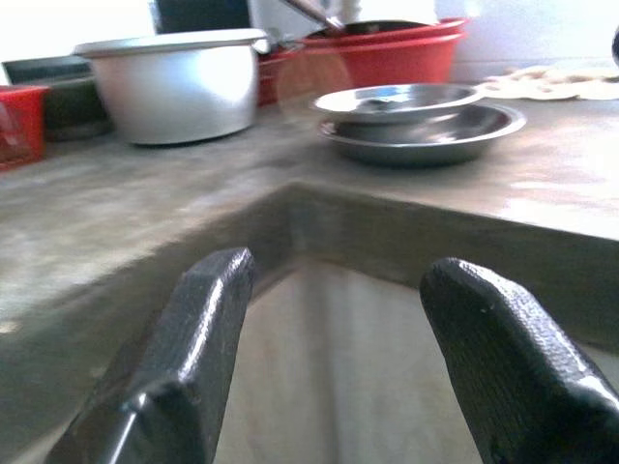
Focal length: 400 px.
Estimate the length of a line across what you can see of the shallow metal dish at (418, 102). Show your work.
Physical size ≈ 14.5 cm
Endpoints: (313, 108), (479, 99)
Size in pixels = √((479 − 313)² + (108 − 99)²) = 166 px
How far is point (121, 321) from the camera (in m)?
0.244
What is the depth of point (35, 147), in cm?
49.4
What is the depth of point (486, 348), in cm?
7.1
